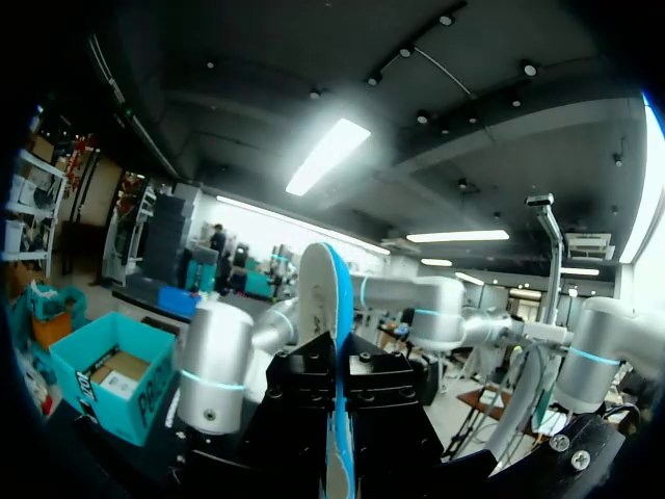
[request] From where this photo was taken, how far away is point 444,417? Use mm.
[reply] 1548 millimetres
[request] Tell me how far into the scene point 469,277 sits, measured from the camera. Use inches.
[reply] 178.3 inches
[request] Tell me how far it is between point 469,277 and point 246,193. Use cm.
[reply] 532.7 centimetres
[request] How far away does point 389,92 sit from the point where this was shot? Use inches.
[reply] 65.6 inches
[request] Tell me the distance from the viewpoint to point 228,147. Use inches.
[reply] 130.0 inches
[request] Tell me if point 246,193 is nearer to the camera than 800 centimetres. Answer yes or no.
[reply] yes
